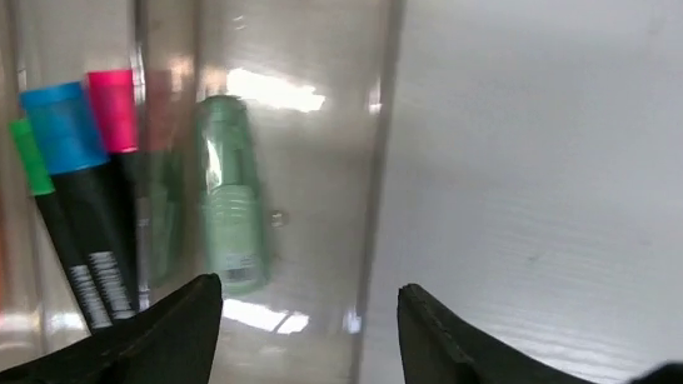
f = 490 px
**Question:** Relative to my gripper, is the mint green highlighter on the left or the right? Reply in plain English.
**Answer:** Left, that's it.

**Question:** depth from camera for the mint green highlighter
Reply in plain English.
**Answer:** Maybe 21.8 centimeters.

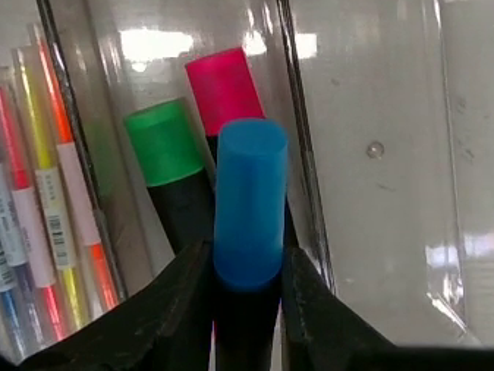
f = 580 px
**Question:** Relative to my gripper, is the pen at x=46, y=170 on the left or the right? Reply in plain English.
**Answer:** Left, that's it.

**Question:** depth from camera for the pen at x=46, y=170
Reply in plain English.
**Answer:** Maybe 26.0 centimeters.

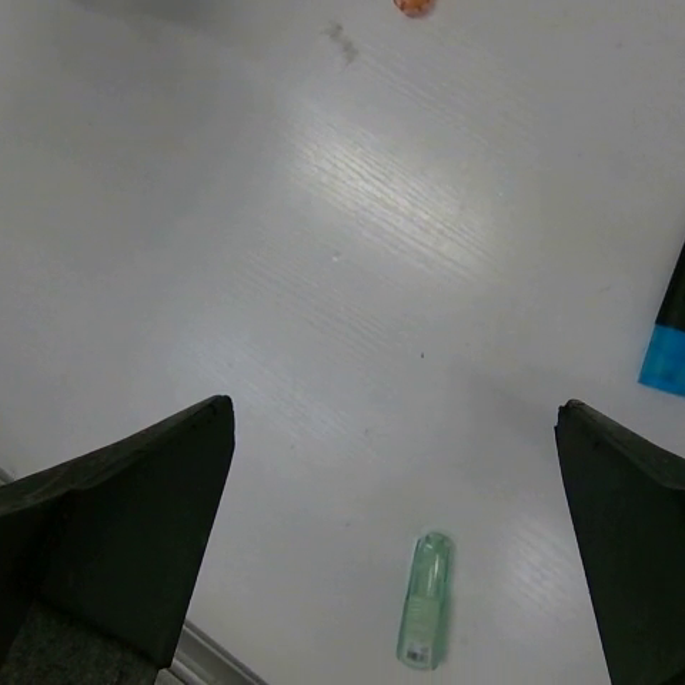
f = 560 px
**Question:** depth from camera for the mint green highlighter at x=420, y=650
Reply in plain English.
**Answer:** Maybe 33.5 centimeters.

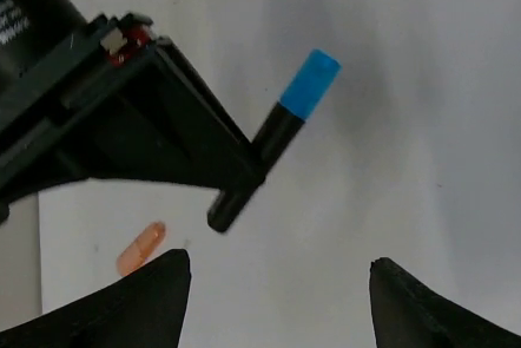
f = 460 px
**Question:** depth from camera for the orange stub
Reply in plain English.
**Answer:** Maybe 50.9 centimeters.

